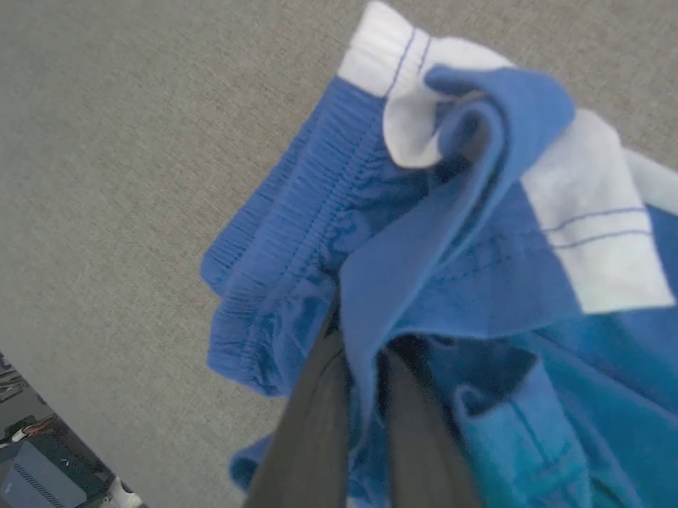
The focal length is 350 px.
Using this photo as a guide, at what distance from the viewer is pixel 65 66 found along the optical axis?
16.7 centimetres

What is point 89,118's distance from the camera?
0.534 ft

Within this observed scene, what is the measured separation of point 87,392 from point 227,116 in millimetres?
145

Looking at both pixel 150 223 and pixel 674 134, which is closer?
pixel 674 134

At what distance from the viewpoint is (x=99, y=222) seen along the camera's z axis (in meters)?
0.161

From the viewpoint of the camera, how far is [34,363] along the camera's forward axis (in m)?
0.177

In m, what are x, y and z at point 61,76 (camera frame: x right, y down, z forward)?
(-0.134, -0.086, 0.168)

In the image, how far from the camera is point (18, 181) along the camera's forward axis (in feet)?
0.573

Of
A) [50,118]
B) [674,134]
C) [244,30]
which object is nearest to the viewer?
[674,134]

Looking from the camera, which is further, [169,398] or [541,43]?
[169,398]

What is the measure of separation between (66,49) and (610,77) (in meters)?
0.239

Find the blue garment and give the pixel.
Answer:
[297, 269]

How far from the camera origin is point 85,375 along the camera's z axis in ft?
0.547

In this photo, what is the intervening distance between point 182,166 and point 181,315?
64 millimetres

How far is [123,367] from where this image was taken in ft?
0.524

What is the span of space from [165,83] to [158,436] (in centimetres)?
15.6

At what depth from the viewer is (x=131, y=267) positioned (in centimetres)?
15.6

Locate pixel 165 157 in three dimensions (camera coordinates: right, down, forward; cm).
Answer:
(-7.5, -4.2, 15.2)
